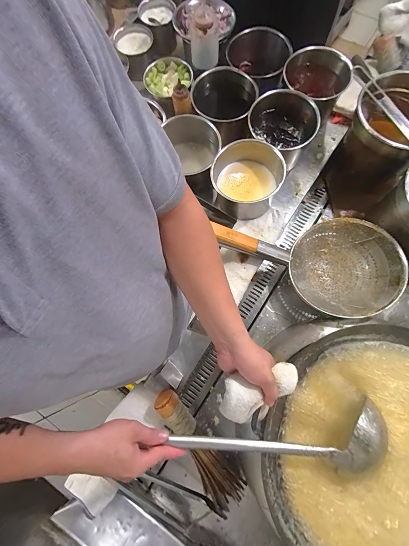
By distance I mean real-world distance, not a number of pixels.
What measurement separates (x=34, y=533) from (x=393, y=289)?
88.8 cm

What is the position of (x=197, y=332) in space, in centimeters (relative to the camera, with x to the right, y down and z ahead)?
(-1.8, 14.8, 61.8)

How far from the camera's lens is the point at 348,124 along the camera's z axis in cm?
74.5

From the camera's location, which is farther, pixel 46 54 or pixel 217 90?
pixel 217 90

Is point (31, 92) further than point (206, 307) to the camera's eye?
No

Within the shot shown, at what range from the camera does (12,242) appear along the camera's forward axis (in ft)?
0.579

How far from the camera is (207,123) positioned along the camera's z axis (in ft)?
2.154

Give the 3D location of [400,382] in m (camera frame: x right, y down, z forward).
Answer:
(0.370, 0.206, 0.470)

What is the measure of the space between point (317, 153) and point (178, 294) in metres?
0.622

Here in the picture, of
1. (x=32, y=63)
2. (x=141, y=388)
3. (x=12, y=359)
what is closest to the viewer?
(x=32, y=63)

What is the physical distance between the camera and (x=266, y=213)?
680 millimetres

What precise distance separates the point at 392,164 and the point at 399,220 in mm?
193

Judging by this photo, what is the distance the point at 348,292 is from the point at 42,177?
682 mm

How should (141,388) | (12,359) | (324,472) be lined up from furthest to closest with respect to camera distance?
(141,388) > (324,472) > (12,359)

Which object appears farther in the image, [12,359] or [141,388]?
[141,388]

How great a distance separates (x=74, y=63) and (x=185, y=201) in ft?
0.606

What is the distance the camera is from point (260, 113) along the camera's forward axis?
67.4 cm

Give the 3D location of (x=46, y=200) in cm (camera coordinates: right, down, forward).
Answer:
(-11.8, -5.4, 18.6)

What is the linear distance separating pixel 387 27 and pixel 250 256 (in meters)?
0.899

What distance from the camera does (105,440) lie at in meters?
0.349

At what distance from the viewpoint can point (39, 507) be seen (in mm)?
517

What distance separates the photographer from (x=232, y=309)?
375 millimetres

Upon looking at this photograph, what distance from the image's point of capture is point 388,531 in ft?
1.369
